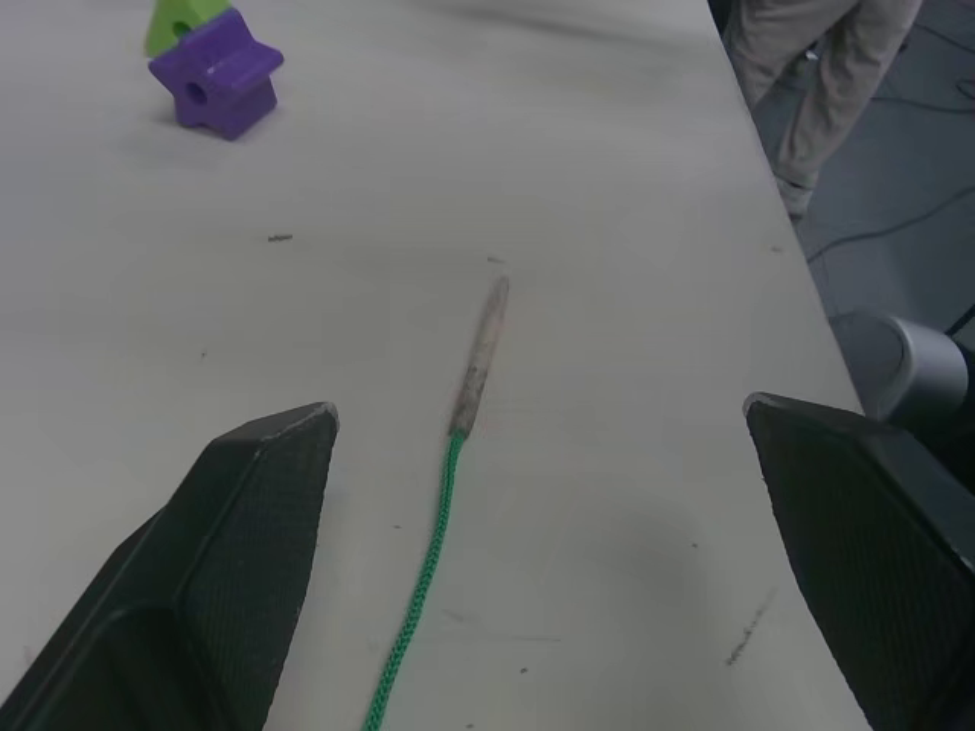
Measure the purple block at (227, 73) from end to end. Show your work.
Real size ≈ 3.7 cm
Endpoints: (176, 113), (264, 45)
Apparent size = √((264 - 176)² + (113 - 45)²) = 111 px
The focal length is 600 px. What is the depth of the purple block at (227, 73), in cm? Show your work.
Depth = focal length · real size / apparent size = 600 · 3.7 / 111 = 20.0 cm
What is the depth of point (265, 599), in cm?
7.1
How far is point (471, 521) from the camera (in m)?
0.12
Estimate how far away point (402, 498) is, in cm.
12.2
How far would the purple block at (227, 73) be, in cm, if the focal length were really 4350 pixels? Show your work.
Depth = focal length · real size / apparent size = 4350 · 3.7 / 111 = 145.0 cm
